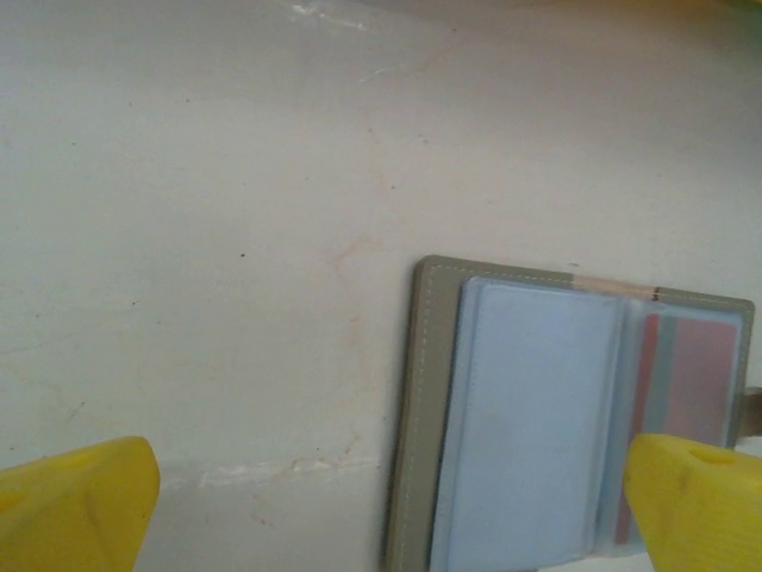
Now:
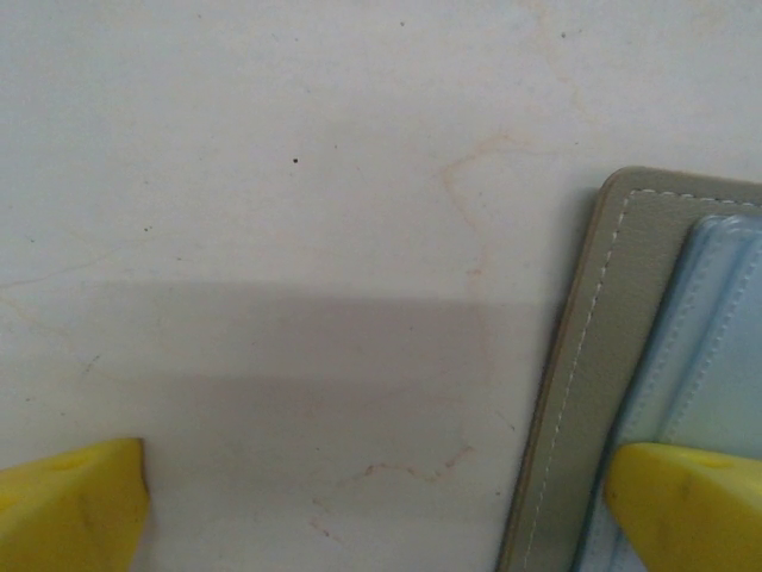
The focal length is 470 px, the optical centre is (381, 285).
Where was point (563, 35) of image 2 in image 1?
[392, 187]
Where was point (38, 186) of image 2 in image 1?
[49, 276]
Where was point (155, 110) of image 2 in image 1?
[148, 224]
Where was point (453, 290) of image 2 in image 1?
[342, 330]
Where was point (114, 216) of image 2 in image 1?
[110, 295]
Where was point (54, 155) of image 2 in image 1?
[65, 254]
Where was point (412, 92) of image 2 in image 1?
[314, 215]
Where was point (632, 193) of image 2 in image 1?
[433, 268]
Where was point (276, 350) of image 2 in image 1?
[227, 382]
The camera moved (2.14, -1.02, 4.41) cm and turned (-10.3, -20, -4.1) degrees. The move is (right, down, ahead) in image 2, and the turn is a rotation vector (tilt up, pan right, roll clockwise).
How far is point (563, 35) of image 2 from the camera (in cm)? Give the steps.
Match in image 1: (392, 187)
Lens distortion: small
Without the rotation = (392, 187) rotated by (10.3, 20, 4.1) degrees = (583, 89)
Shift in y = 89 - 35 = 54 px
Pixels from centre = 89 - 285 = -196 px
Depth = (focal length * move down - pixels from centre * move ahead) / shift = (470 * (-1.02) - (-196) * 4.41) / 54 = (-479.4 - (-864.36)) / 54 = 384.96 / 54 = 7.1 cm
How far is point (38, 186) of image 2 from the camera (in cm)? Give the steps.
Match in image 1: (49, 276)
Lens distortion: small
Without the rotation = (49, 276) rotated by (10.3, 20, 4.1) degrees = (253, 182)
Shift in x = 253 - 38 = 215 px
Pixels from centre = 253 - 381 = -128 px
Depth = (focal length * move right - pixels from centre * move ahead) / shift = (470 * 2.14 - (-128) * 4.41) / 215 = (1005.8 - (-564.48)) / 215 = 1570.28 / 215 = 7.3 cm
